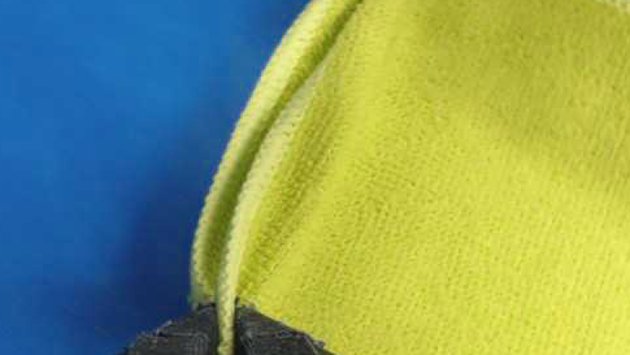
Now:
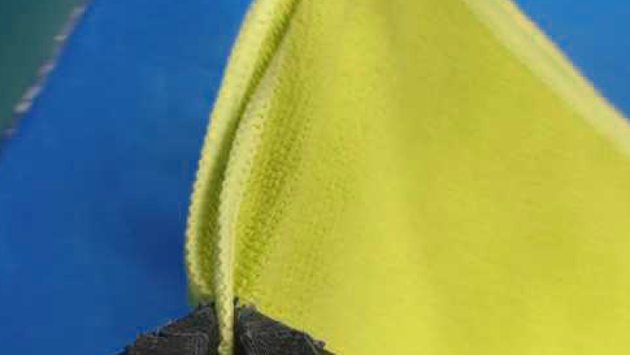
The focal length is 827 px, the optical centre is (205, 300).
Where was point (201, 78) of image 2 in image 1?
out of view
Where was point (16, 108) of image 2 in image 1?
out of view
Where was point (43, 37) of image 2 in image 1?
out of view
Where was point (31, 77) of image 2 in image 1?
out of view
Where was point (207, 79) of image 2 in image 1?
out of view
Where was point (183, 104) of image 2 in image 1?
out of view
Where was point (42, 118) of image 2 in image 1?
out of view
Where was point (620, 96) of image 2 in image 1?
out of view
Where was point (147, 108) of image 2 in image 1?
out of view
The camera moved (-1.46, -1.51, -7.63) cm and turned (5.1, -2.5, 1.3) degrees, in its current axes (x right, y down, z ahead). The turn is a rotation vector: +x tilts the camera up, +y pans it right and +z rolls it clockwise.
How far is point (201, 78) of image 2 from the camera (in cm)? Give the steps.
In image 1: out of view, so can't triangulate
Depth by eye ≈ 32.1 cm
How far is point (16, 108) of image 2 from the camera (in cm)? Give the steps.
In image 1: out of view, so can't triangulate
Depth by eye ≈ 31.5 cm
